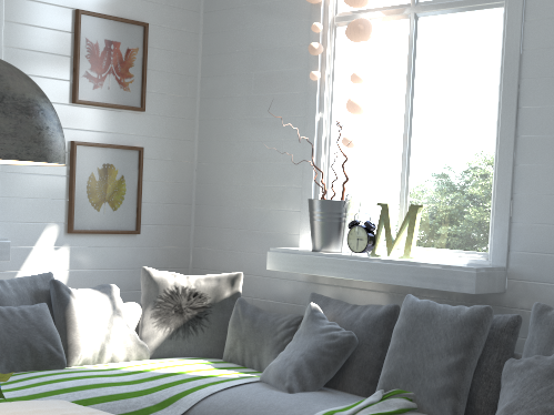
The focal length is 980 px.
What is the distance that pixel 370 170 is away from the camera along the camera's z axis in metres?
5.91

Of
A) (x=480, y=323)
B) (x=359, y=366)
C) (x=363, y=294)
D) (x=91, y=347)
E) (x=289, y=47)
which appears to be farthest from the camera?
(x=289, y=47)

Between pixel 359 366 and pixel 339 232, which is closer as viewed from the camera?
pixel 359 366

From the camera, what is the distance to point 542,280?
16.5 feet

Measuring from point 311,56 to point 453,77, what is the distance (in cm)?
102

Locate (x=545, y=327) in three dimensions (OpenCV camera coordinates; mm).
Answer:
(1228, 552, 4506)

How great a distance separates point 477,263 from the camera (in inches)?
209

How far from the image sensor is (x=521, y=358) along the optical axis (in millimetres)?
4435

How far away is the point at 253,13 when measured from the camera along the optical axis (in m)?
6.55

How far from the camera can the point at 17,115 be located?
264 centimetres

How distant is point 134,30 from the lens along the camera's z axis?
6.47 m

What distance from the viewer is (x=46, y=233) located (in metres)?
6.06

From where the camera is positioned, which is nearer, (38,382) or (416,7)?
(38,382)

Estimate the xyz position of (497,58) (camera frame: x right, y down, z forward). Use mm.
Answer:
(1178, -794, 5334)

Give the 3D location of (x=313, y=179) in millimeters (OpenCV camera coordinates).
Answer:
(226, -174, 6126)

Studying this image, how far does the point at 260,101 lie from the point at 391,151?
109 cm

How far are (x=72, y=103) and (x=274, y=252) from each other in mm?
1580

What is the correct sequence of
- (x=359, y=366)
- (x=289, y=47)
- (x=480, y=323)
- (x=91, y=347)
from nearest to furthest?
(x=480, y=323) → (x=359, y=366) → (x=91, y=347) → (x=289, y=47)

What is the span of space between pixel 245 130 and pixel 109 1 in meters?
1.20

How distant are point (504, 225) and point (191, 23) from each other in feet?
9.16

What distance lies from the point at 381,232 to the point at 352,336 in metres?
0.76

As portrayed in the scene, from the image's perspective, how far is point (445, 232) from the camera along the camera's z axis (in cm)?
552

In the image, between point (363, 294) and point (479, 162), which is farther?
point (363, 294)
